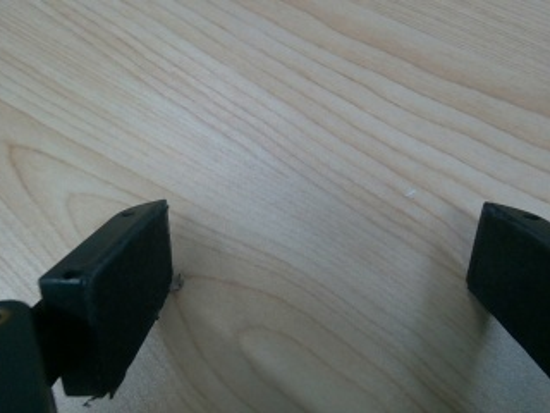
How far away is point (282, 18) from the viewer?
15.2 centimetres

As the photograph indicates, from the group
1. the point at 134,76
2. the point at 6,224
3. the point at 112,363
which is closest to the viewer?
the point at 112,363

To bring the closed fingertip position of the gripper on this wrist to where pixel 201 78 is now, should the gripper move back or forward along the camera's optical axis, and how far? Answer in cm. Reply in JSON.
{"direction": "forward", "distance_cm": 2.5}

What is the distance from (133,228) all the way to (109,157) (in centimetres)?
5.7

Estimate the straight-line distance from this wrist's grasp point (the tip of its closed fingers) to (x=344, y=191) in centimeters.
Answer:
1.5

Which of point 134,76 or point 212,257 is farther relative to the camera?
point 134,76

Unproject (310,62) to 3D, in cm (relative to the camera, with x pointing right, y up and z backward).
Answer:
(1.3, 5.4, -14.0)

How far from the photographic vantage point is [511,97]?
0.130m

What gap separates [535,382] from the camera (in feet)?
0.289

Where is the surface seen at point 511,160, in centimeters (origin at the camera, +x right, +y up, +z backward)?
(7.6, 1.5, -11.7)

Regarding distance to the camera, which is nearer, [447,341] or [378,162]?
[447,341]

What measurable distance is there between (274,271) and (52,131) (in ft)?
0.295

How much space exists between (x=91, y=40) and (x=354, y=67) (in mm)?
103

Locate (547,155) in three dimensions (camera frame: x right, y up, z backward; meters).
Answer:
(0.088, 0.016, -0.118)

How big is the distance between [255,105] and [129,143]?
1.73 inches

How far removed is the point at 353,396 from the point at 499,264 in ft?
0.148

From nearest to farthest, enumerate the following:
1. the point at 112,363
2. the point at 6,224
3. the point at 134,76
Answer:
the point at 112,363, the point at 6,224, the point at 134,76

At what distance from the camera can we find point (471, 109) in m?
0.128

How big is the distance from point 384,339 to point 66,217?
97mm

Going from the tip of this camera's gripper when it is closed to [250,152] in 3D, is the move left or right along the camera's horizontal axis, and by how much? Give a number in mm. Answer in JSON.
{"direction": "left", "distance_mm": 19}

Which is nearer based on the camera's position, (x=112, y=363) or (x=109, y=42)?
(x=112, y=363)

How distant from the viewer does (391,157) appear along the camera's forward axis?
11.9 centimetres

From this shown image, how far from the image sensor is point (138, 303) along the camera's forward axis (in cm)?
7.5

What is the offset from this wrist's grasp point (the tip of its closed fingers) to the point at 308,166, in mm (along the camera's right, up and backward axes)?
(-1, 19, -6)

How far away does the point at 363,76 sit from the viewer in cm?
13.6

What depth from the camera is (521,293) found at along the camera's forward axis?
2.84 inches

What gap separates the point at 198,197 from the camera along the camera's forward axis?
114 mm
